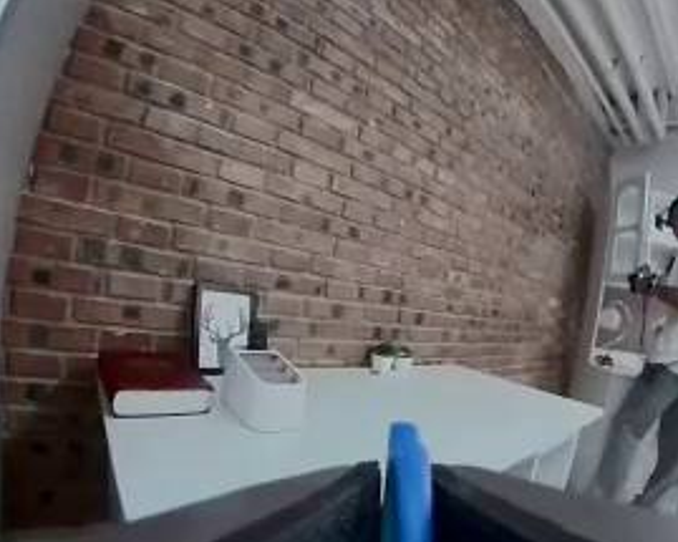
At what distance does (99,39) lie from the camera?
68.0cm

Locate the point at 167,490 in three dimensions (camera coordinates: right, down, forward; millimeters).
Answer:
(-199, 244, 386)

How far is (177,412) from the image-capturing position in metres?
0.589

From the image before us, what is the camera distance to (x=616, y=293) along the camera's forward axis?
2.020 metres

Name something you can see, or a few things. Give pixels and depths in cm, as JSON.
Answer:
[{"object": "container", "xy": [263, 386], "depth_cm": 59.6}]

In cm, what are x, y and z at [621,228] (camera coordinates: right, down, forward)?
(179.8, -28.7, 203.3)

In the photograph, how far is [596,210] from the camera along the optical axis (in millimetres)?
2543

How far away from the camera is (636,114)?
2201 mm

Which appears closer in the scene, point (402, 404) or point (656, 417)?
point (402, 404)

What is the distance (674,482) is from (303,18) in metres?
2.700

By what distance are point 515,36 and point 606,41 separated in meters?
0.697

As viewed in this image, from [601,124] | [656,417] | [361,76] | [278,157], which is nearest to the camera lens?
[278,157]

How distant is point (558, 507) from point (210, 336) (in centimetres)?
87.0

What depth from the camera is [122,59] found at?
28.19 inches

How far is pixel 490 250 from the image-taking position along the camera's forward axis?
5.274 ft

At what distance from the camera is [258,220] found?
0.948m

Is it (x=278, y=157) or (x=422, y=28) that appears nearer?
(x=278, y=157)

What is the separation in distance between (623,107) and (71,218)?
3074 mm
